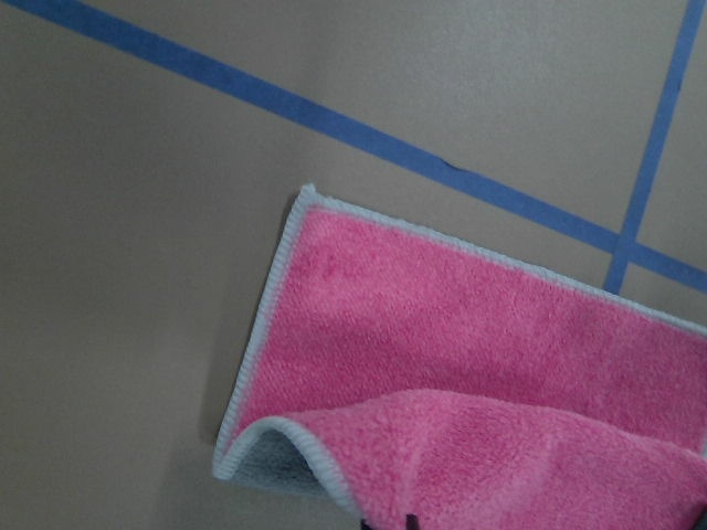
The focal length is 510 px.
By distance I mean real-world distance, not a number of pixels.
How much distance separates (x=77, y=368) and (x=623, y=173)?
9.81 inches

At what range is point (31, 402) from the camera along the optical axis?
0.183 metres

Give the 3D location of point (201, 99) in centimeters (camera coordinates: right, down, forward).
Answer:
(-5.7, -6.3, 19.2)

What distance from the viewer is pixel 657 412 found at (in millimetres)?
256

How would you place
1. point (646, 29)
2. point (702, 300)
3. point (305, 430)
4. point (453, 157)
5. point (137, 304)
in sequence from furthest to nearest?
point (702, 300) > point (646, 29) > point (453, 157) > point (137, 304) > point (305, 430)

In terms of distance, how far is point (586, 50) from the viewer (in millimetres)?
233

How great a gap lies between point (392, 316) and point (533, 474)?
79mm

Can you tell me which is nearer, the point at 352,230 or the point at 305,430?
the point at 305,430

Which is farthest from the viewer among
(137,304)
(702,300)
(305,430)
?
(702,300)

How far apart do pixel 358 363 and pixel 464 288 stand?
56 mm

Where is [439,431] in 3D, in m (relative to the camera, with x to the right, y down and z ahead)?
(0.030, 0.057, 0.179)

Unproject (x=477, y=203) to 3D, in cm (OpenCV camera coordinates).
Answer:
(5.4, -2.8, 22.5)

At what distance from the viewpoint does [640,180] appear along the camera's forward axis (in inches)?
9.68

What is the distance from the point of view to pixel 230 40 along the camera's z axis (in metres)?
0.193

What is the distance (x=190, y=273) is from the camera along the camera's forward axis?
195 mm

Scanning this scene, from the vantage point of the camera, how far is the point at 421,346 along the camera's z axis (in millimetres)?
218

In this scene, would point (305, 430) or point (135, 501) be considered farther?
point (135, 501)

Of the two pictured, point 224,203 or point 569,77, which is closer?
point 224,203

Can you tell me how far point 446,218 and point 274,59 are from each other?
95mm

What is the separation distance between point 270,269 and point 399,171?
2.66 inches

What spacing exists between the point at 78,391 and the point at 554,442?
18.0 centimetres

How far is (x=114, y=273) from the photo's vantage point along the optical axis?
0.188 meters

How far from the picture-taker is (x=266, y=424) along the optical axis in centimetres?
17.1
